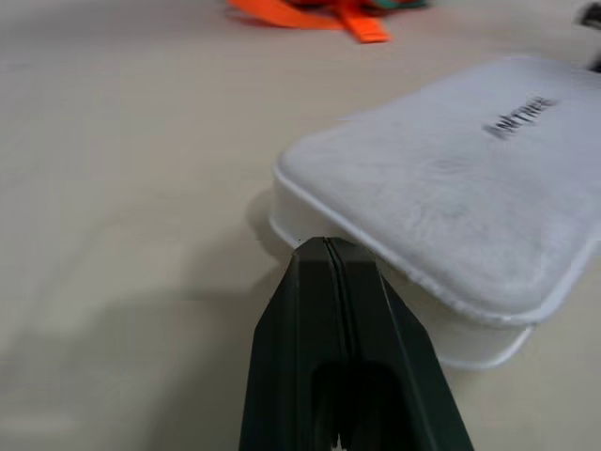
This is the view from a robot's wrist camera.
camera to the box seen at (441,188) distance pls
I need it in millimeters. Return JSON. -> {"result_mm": 106}
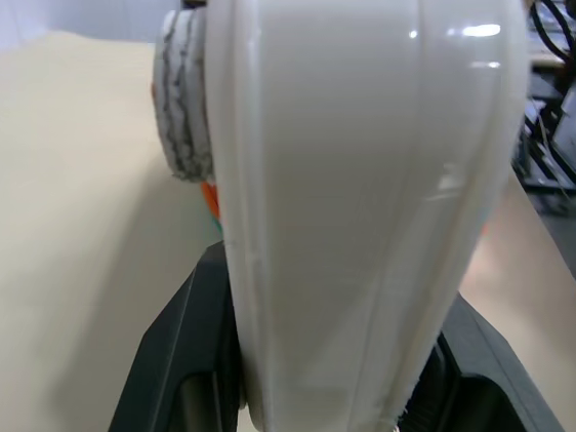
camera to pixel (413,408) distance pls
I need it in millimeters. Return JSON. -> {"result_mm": 67}
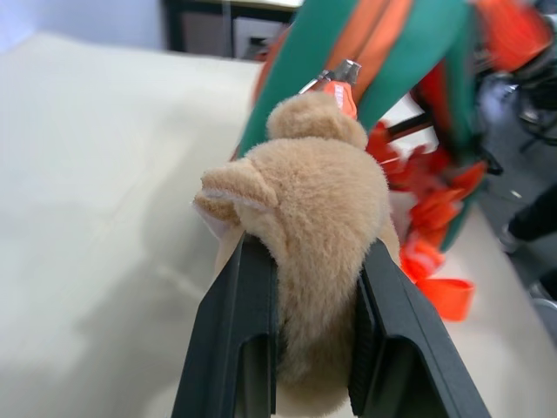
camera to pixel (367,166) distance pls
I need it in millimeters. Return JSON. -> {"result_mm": 80}
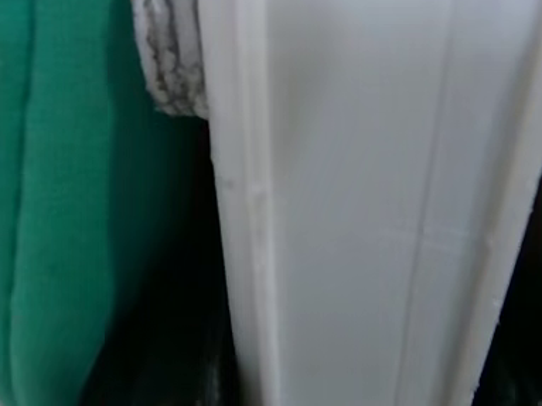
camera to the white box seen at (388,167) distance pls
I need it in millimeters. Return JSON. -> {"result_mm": 53}
